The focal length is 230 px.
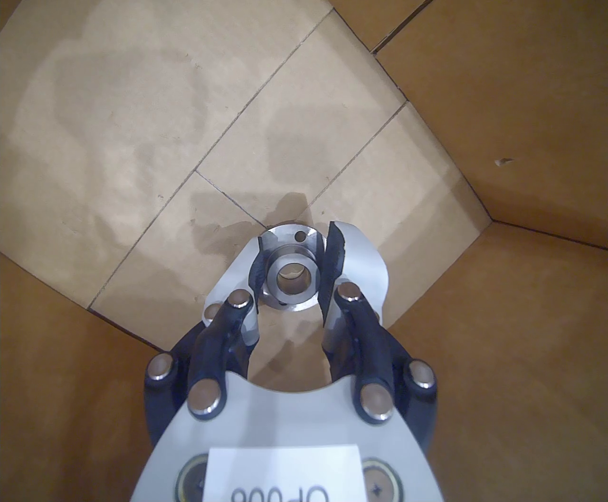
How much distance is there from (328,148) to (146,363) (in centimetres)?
16.9

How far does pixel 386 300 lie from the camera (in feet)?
0.540

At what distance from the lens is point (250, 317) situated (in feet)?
0.276

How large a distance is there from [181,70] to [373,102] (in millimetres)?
102

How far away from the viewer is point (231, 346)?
0.244 feet

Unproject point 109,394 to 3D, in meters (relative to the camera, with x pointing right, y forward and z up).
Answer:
(-0.092, 0.111, -0.076)

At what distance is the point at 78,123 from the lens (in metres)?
0.108

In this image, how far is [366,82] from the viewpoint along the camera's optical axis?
0.398ft

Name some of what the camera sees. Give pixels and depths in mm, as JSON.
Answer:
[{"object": "box floor", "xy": [142, 119], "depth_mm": 112}]

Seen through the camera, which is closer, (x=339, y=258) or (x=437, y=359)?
(x=339, y=258)

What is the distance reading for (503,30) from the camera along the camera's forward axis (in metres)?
0.065

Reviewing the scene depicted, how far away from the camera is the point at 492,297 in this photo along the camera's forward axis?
0.422ft

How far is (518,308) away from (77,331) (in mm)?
244

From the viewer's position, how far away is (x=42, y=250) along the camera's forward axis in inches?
4.80

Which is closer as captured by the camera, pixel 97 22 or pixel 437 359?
pixel 97 22

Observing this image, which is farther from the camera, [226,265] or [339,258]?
[226,265]

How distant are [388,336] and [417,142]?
0.118 m

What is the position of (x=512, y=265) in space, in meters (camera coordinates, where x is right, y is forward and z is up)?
(0.136, 0.130, -0.013)
